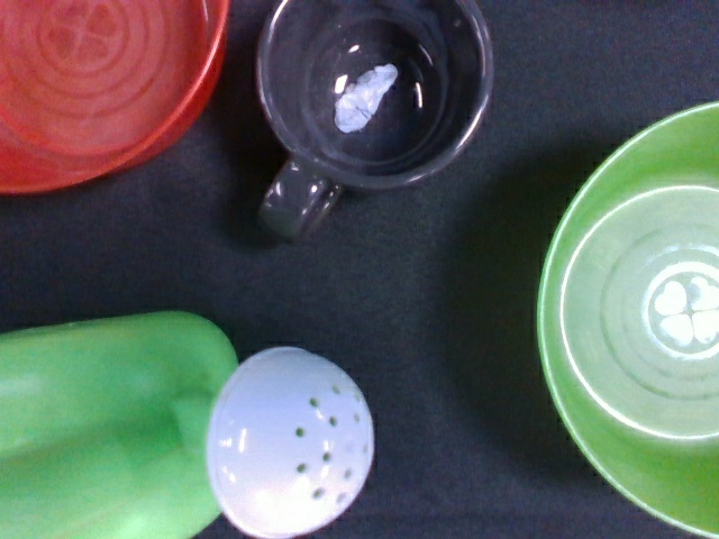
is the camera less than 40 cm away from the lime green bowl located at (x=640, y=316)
Yep
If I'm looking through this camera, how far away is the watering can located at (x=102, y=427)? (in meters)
The depth is 0.142 m.
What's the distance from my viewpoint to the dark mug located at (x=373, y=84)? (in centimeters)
Estimated at 22.0 cm.
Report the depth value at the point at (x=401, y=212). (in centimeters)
The point at (x=401, y=212) sits about 23.1 cm away.
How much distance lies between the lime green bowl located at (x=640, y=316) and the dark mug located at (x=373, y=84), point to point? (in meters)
Somewhere around 0.116 m.
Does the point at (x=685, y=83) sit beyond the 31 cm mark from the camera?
Nope
